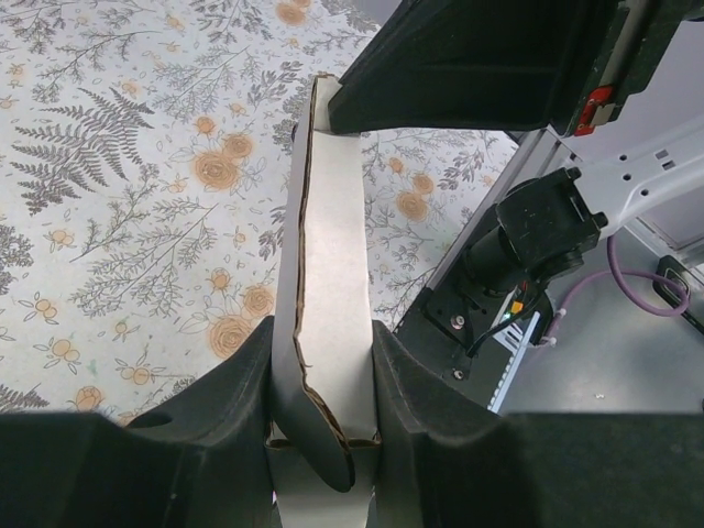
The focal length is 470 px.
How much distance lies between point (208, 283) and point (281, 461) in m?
0.327

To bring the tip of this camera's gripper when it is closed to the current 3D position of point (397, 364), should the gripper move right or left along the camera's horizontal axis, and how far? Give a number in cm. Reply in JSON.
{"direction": "right", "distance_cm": 1.8}

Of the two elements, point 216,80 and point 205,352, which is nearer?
point 205,352

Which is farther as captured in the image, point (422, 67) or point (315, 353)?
point (422, 67)

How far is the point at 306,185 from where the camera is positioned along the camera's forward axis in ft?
0.510

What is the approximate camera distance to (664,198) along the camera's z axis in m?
0.393

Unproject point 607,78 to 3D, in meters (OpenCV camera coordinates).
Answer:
(0.084, -0.061, 0.159)

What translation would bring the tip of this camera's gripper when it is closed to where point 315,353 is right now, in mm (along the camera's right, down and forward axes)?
(-1, 1, -36)

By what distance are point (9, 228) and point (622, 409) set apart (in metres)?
0.631

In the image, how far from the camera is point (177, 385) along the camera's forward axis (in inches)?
14.30

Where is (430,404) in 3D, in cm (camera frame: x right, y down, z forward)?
(1.4, 2.4, 8.3)

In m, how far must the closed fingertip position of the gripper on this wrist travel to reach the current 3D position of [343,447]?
0.053

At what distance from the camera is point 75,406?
329 mm

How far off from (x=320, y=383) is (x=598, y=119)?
13.6 cm

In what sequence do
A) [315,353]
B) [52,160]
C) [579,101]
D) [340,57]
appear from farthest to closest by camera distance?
1. [340,57]
2. [52,160]
3. [579,101]
4. [315,353]

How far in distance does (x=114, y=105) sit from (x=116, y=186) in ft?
0.310

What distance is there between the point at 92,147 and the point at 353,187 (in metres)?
0.361

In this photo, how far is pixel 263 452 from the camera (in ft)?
0.300

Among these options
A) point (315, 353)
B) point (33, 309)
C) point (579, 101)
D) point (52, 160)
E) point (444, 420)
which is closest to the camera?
point (444, 420)

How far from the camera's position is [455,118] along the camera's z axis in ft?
0.595

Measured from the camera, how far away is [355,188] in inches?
6.37

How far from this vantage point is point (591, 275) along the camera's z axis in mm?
611

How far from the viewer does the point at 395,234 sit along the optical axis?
1.706ft

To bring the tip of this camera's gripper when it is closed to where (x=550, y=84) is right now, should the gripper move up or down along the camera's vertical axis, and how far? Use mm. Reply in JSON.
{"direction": "up", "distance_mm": 83}

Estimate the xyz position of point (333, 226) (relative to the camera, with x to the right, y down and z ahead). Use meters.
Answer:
(-0.006, -0.012, 0.146)

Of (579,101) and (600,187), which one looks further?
(600,187)

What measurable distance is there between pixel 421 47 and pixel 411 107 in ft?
0.074
